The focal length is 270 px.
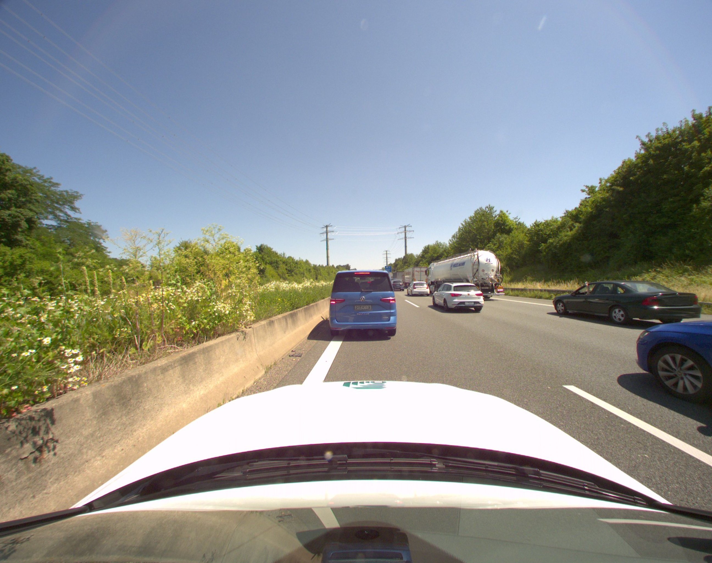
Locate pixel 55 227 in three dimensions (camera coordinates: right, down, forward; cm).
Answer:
(-5120, -865, 4469)

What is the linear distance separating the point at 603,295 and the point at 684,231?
1504cm

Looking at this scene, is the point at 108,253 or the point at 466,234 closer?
the point at 108,253

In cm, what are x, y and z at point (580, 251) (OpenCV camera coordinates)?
(2100, -271, 2547)

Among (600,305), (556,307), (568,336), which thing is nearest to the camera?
(568,336)

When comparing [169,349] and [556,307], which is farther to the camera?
[556,307]

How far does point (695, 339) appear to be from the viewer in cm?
316

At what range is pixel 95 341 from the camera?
2.04m

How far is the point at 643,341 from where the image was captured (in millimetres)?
3791

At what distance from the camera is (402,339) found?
7.04 metres

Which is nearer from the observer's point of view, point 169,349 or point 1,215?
point 169,349

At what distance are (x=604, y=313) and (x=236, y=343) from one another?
11397 millimetres

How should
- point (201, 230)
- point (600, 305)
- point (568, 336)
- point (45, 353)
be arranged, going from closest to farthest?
point (45, 353)
point (201, 230)
point (568, 336)
point (600, 305)

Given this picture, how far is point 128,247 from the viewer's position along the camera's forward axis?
318cm

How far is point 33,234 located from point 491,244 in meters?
67.5

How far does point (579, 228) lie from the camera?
25937mm

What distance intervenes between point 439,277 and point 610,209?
15.0 metres

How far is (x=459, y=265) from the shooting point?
2227cm

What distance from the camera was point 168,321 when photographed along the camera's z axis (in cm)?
326

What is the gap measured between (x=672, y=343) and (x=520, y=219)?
5555 cm

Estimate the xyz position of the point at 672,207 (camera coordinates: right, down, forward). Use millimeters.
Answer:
(20764, -4731, 17789)

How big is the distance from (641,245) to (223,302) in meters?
28.0

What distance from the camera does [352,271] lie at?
7.26 metres
